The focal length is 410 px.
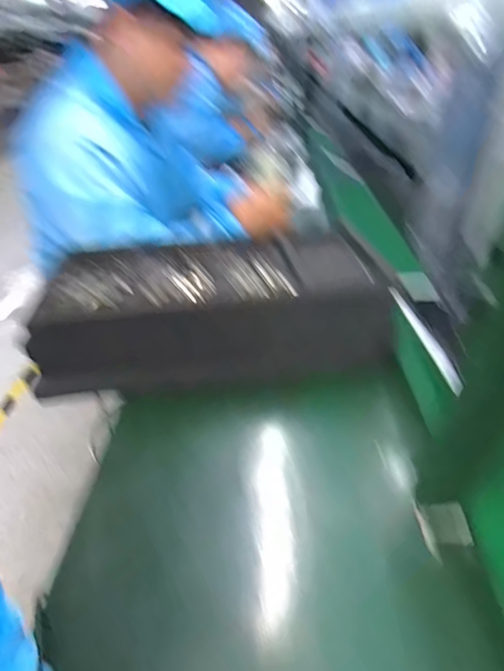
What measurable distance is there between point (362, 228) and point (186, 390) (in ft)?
3.878

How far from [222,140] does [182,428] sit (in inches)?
42.90

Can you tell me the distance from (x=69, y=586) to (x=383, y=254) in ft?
5.007

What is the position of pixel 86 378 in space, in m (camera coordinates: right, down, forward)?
(-0.221, 0.058, 0.552)

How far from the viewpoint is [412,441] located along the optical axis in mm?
557

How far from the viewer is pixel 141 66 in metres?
0.870

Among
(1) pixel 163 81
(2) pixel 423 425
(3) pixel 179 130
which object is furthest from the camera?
(3) pixel 179 130

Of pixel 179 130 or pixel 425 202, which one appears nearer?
pixel 179 130

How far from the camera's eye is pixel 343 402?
1.972 ft

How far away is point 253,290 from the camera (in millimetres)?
592

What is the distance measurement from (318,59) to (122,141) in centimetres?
138.2

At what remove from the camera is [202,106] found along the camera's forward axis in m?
1.127

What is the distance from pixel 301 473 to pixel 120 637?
30.2cm

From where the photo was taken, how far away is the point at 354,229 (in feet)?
5.089

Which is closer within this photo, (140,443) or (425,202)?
(140,443)

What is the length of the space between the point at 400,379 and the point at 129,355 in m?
0.375

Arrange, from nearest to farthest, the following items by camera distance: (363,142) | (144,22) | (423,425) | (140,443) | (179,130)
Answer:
(423,425) < (140,443) < (144,22) < (179,130) < (363,142)

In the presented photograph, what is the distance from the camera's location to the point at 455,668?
0.342 m

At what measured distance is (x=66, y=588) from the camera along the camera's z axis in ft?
1.165

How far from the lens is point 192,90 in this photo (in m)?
1.035

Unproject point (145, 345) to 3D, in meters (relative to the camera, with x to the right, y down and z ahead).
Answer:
(-0.144, 0.014, 0.560)

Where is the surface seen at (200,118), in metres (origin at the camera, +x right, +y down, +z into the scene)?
(-0.147, -0.613, 1.167)

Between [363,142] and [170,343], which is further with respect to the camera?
[363,142]
